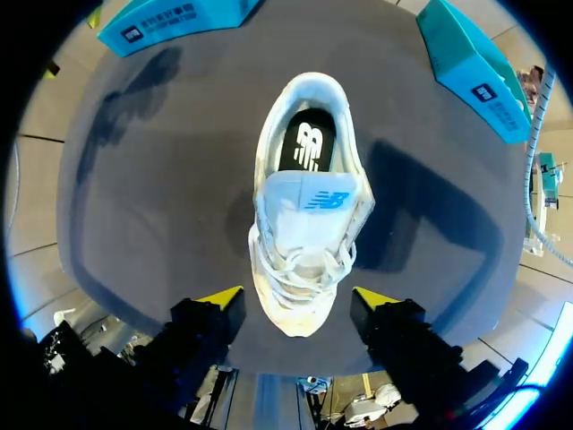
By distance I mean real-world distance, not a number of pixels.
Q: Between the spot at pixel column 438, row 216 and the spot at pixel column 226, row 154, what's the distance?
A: 34.6 cm
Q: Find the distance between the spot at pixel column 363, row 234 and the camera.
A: 25.2 cm
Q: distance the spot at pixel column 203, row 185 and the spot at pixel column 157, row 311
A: 24.8 cm
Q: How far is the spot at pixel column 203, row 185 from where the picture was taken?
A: 22.9 cm
